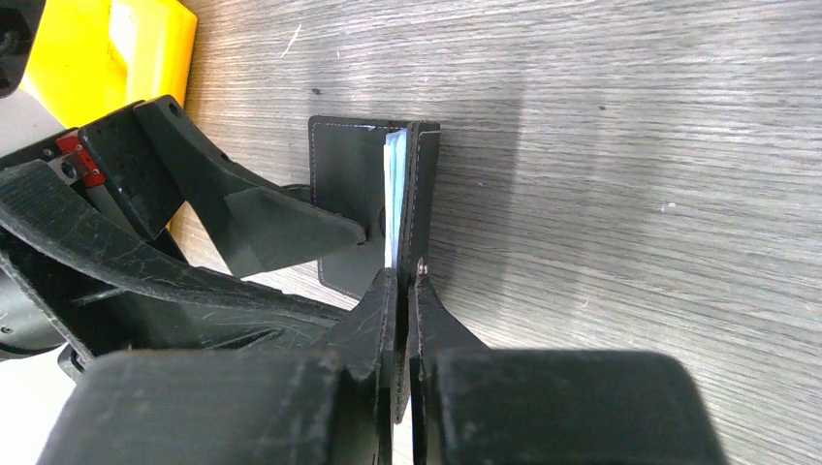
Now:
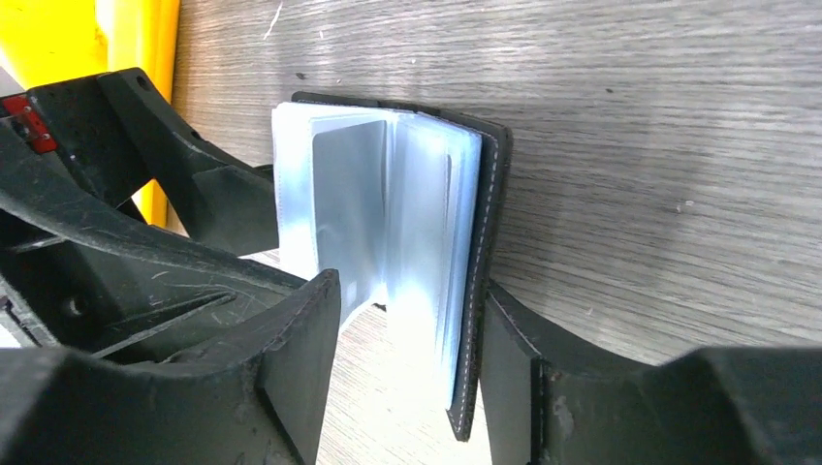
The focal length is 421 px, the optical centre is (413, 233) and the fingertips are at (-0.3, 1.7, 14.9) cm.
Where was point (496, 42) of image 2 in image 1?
[502, 64]
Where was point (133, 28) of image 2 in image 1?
[153, 49]
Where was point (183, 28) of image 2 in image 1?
[199, 45]
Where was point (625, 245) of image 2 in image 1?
[617, 243]
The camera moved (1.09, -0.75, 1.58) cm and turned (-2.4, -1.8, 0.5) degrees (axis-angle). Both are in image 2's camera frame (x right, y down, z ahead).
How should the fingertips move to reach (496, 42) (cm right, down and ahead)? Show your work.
In image 1: (502, 64)
Lens distortion: small
Corrected for the turn = (502, 64) rotated by (2.4, 1.8, -0.5) degrees = (516, 41)
Parallax in x = 516 − 496 = 20 px
Pixels from centre = 516 − 413 = 103 px
Depth = (focal length × move right − pixels from centre × move ahead) ÷ parallax = (421 × 1.09 − 103 × 1.58) ÷ 20 = (458.89 − 162.74) ÷ 20 = 296.15 ÷ 20 = 14.8 cm
Right of the camera = (x − centre x) × depth ÷ focal length = (496 − 413) × 14.8 ÷ 421 = 2.9 cm
Down from the camera = (y − centre y) × depth ÷ focal length = (42 − 233) × 14.8 ÷ 421 = -6.7 cm
From the fingertips = (right, down, depth) − fingertips = (2.9, -6.7, 14.8) − (-0.3, 1.7, 14.9) = (3.2, -8.4, -0.1) cm
Would the fingertips close on that exact spot? no
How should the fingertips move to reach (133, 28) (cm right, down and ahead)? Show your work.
In image 1: (153, 49)
Lens distortion: small
Corrected for the turn = (153, 49) rotated by (2.4, 1.8, -0.5) degrees = (165, 34)
Parallax in x = 165 − 133 = 32 px
Pixels from centre = 165 − 413 = -248 px
Depth = (focal length × move right − pixels from centre × move ahead) ÷ parallax = (421 × 1.09 − (-248) × 1.58) ÷ 32 = (458.89 − (-391.84)) ÷ 32 = 850.73 ÷ 32 = 26.6 cm
Right of the camera ≈ -18.0 cm
Down from the camera ≈ -13.2 cm
From the fingertips = (right, down, depth) − fingertips = (-18.0, -13.2, 26.6) − (-0.3, 1.7, 14.9) = (-17.7, -14.9, 11.7) cm
Would the fingertips close on that exact spot? no
